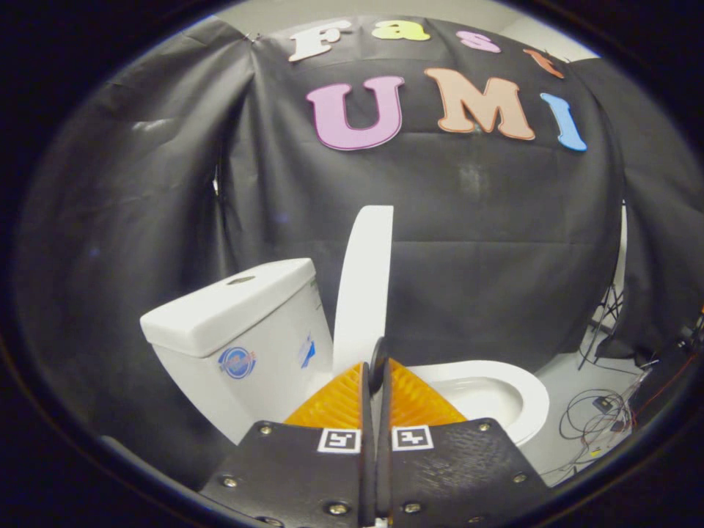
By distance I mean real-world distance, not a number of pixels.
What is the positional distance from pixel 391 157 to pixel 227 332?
67.9 cm

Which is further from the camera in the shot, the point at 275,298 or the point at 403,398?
the point at 275,298

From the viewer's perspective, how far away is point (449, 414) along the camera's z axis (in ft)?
0.25

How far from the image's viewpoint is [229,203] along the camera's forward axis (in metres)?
0.62

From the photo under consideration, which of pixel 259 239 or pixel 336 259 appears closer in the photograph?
pixel 259 239

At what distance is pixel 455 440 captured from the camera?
0.179ft

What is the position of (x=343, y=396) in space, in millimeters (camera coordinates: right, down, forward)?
(-6, 73, 101)

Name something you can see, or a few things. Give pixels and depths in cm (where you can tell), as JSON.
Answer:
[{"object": "toilet lid", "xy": [364, 293]}, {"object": "cistern", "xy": [245, 323], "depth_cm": 22.8}, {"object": "black cloth wall", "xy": [487, 242], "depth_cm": 64.6}]

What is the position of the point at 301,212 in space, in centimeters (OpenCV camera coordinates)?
(-16.1, -18.8, 73.7)

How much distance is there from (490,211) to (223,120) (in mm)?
899

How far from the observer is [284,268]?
39.3 cm

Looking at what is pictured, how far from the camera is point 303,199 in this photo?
73.2cm

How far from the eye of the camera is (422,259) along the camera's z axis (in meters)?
0.70

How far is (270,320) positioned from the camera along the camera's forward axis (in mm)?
285

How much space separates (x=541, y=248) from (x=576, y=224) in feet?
0.63

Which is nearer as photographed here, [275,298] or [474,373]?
[275,298]

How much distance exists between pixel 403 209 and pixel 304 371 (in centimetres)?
55.8

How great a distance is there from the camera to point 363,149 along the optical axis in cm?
66.9
